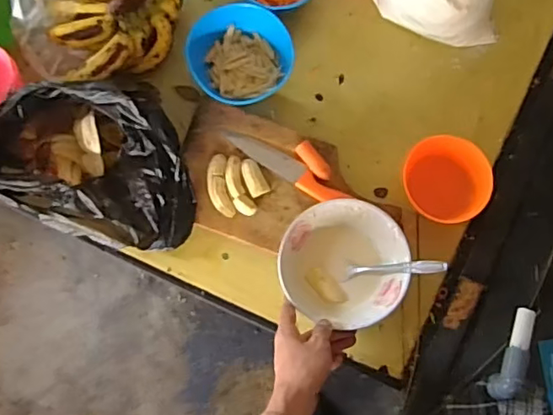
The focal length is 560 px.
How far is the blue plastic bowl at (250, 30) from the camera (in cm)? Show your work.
Edges: (184, 54), (295, 54)
True size ≈ 14.4 cm
Size in the image = 295 − 184 = 111 px
Depth = focal length × true size ÷ size in the image = 560 × 14.4 ÷ 111 = 72.6 cm
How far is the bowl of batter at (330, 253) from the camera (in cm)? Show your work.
Edges: (277, 258), (410, 258)
True size ≈ 17.0 cm
Size in the image = 410 − 277 = 133 px
Depth = focal length × true size ÷ size in the image = 560 × 17.0 ÷ 133 = 71.6 cm
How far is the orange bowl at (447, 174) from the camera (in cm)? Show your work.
Edges: (401, 180), (493, 180)
True size ≈ 11.7 cm
Size in the image = 493 − 401 = 92 px
Depth = focal length × true size ÷ size in the image = 560 × 11.7 ÷ 92 = 71.2 cm
